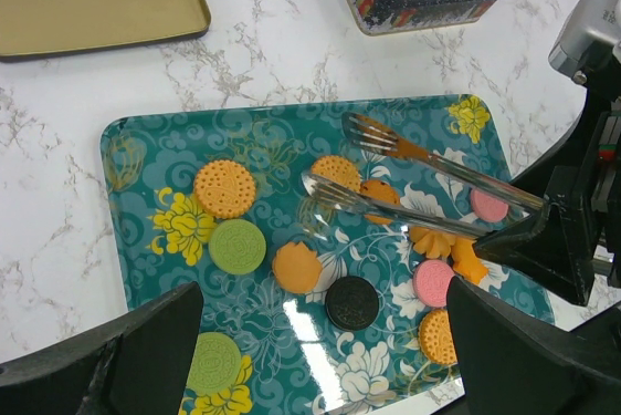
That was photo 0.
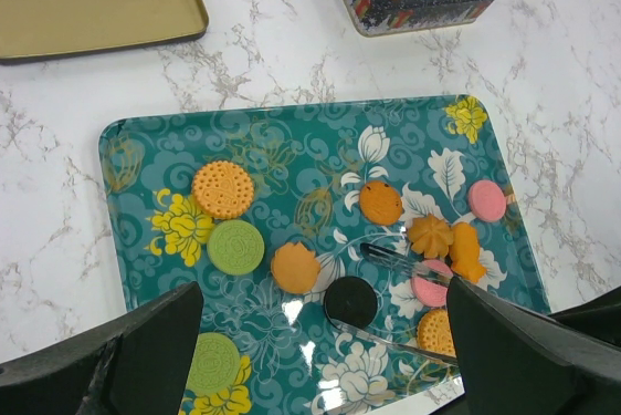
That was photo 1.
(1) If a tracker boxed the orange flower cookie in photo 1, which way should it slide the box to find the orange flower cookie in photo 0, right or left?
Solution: Left.
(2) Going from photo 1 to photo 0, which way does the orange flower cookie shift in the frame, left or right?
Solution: Left.
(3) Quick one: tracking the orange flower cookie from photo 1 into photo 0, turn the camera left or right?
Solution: Left.
